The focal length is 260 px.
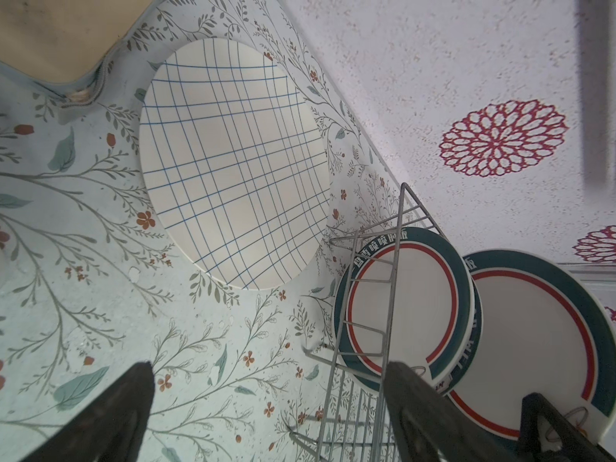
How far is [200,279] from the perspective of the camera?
9.09 inches

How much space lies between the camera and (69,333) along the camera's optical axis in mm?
154

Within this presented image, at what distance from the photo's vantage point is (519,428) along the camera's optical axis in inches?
10.89

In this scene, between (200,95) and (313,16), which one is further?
(313,16)

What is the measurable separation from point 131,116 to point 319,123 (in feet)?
0.873

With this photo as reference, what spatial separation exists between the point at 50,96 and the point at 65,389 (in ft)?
0.590

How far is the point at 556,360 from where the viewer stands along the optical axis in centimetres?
29.0

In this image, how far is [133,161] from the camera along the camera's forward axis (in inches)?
7.63

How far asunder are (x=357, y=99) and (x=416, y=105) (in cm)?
10.2

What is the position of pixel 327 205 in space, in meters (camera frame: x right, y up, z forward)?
(0.024, 0.034, 0.375)

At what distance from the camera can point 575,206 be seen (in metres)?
0.604

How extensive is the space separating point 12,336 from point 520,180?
0.763 m

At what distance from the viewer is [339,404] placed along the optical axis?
37.5 centimetres

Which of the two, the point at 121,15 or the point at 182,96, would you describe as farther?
the point at 182,96

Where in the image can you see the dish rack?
[369,399]

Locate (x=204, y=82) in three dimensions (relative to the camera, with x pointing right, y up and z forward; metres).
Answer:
(-0.106, 0.140, 0.247)

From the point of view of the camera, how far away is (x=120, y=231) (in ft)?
0.599
